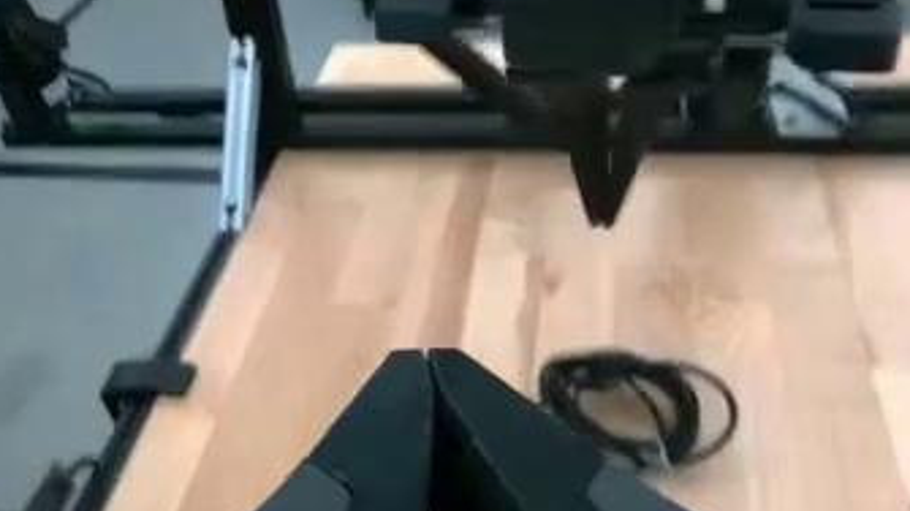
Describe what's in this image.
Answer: A wrist camera looks past dark gripper fingers at a light wooden tabletop with a black cable on it, with another dark gripper and a black frame at the far side.
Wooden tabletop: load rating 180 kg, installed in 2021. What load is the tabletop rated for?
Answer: The tabletop is rated for 180 kg.
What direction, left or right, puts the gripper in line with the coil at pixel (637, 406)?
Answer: right
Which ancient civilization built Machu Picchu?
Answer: Machu Picchu was built by the Inca.
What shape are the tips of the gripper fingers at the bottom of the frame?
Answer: They taper to a point, like a wedge.
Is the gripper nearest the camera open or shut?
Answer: Shut, or very nearly
